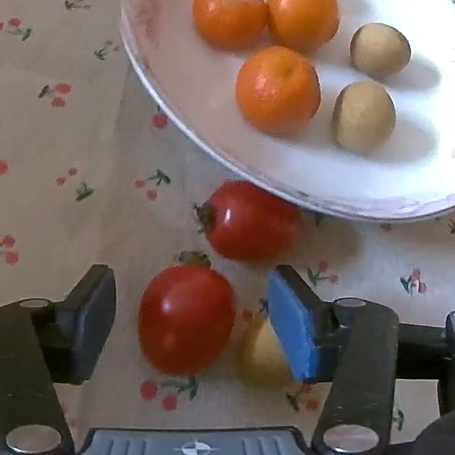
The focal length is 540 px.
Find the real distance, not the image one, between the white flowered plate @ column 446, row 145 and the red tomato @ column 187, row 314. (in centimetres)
About 14.7 cm.
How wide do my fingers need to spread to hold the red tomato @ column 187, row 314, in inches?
I'd put it at 1.1 in.
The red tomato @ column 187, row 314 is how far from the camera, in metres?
Close to 0.151 m.
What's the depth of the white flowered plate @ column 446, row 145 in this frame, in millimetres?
It's 225 mm away.
